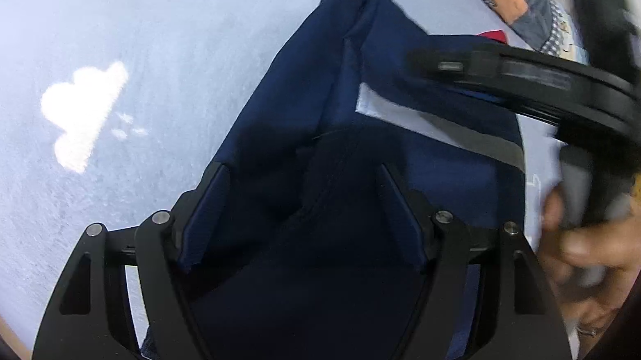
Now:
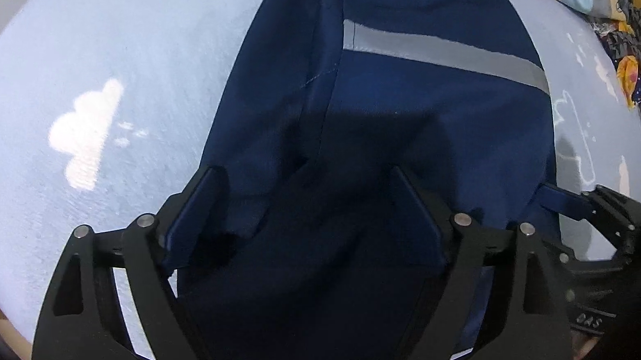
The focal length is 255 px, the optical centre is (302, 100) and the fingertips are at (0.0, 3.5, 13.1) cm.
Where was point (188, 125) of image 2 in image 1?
[190, 136]
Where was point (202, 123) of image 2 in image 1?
[205, 137]
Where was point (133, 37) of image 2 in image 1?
[148, 21]
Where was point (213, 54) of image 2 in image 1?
[226, 68]
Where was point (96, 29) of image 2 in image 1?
out of view
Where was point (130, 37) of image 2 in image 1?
[145, 21]
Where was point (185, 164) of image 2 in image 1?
[180, 174]
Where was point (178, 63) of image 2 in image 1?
[190, 67]
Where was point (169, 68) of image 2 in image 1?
[180, 69]
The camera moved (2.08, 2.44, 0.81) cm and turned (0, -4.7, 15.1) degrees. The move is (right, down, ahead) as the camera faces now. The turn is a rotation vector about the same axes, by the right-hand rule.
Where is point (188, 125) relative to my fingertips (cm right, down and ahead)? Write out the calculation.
In image 1: (190, 136)
Lens distortion: small
Without the rotation = (190, 136) rotated by (0, 4.7, -15.1) degrees = (227, 159)
Disparity in x = 227 - 188 = 39 px
Pixels from centre = 227 - 302 = -75 px
Depth = (focal length · move right - pixels from centre · move ahead) / disparity = (255 · 2.08 - (-75) · 0.81) / 39 = (530.4 - (-60.75)) / 39 = 591.15 / 39 = 15.2 cm
Right of the camera ≈ -7.4 cm
Down from the camera ≈ 1.7 cm
Offset = (right, down, depth) - fingertips = (-7.4, 1.7, 15.2) - (0.0, 3.5, 13.1) = (-7.4, -1.8, 2.1) cm
Between the fingers? no
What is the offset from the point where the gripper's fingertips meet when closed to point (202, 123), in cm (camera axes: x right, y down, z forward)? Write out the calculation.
In image 1: (205, 137)
Lens distortion: small
Without the rotation = (205, 137) rotated by (0, 4.7, -15.1) degrees = (241, 157)
Disparity in x = 241 - 202 = 39 px
Pixels from centre = 241 - 302 = -61 px
Depth = (focal length · move right - pixels from centre · move ahead) / disparity = (255 · 2.08 - (-61) · 0.81) / 39 = (530.4 - (-49.41)) / 39 = 579.81 / 39 = 14.9 cm
Right of the camera ≈ -6.2 cm
Down from the camera ≈ 1.4 cm
Offset = (right, down, depth) - fingertips = (-6.2, 1.4, 14.9) - (0.0, 3.5, 13.1) = (-6.2, -2.1, 1.8) cm
Between the fingers? no
